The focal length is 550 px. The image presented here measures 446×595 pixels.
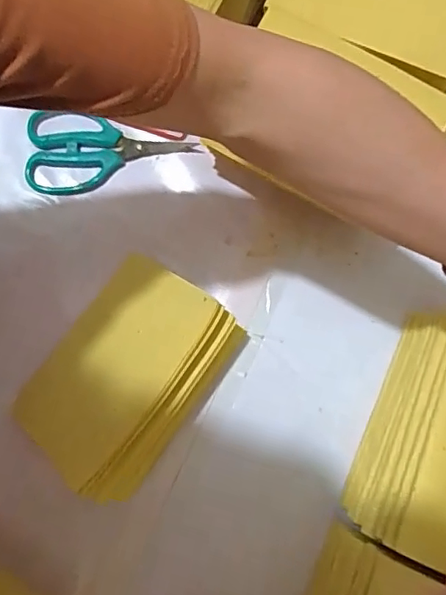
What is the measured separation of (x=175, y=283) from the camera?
1.389 ft

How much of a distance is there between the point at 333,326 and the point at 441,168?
22.0 cm

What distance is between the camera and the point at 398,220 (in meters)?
0.292

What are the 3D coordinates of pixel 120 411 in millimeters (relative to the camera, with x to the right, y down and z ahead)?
(-74, 75, 397)

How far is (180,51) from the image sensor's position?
22.8cm

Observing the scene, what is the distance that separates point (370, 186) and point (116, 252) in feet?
0.892

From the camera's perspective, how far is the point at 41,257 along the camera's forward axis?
0.488 m

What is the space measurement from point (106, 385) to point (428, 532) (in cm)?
22.7

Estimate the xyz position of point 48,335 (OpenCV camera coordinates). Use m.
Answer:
(-0.159, 0.029, 0.496)

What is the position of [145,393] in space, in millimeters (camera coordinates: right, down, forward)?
(-57, 63, 396)

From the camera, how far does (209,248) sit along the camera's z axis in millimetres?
488

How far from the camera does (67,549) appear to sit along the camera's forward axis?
18.17 inches

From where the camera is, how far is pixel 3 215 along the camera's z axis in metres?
0.476

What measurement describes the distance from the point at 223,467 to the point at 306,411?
0.271ft

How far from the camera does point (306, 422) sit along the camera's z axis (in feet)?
1.543

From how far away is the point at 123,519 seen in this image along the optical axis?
0.477 meters

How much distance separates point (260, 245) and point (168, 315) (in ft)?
0.388

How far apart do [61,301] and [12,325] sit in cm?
4.7

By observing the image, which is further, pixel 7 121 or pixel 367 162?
pixel 7 121
